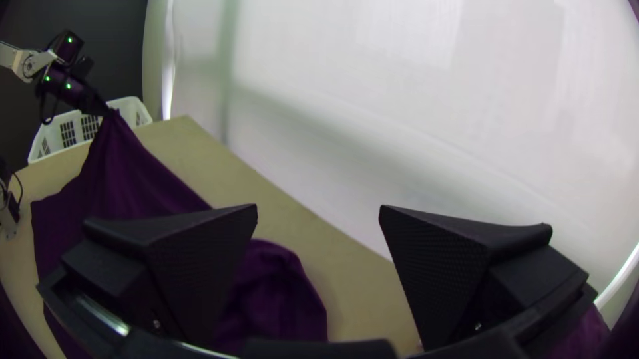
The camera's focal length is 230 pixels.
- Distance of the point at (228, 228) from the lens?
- About 8.0 cm
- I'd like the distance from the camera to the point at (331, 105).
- About 47.7 cm
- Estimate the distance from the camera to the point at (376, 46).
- About 38.1 cm
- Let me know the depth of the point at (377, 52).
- About 38.4 cm
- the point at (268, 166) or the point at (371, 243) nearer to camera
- The point at (371, 243)
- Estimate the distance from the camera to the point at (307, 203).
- About 58.4 cm
